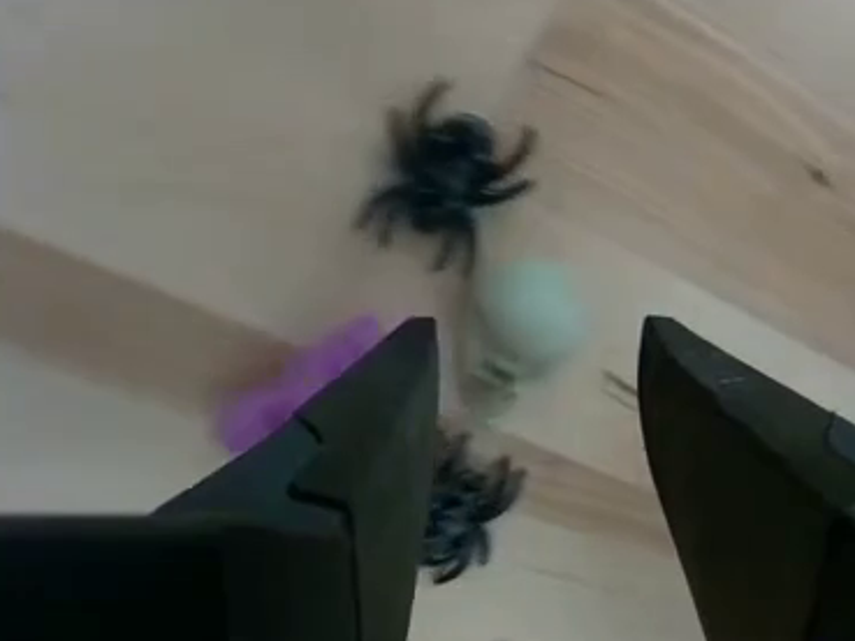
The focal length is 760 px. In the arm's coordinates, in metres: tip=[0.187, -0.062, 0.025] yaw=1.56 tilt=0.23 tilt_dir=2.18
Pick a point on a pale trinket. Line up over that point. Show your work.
Pale trinket: pixel (524, 313)
Going straight down, the gripper lands at: (499, 288)
Error right in the image ≈ 0.005 m
Error up in the image ≈ -0.005 m
Image right, in the arm's axes = (cos(yaw), sin(yaw)) = (cos(1.56), sin(1.56)) = (0.011, 1.000)
Image up, in the arm's axes = (-sin(yaw), cos(yaw)) = (-1.000, 0.011)
Move = error right * image right + error up * image up = 0.005 * (0.011, 1.000) + (-0.005) * (-1.000, 0.011) = (0.005, 0.005) m
Goal = tip + move = (0.187, -0.062) + (0.005, 0.005) = (0.192, -0.057) m
Distance to move = sqrt(0.005^2 + 0.005^2) = 0.007 m
Lined up before the move (within 0.02 m)? 0.007 < 0.02, so yes
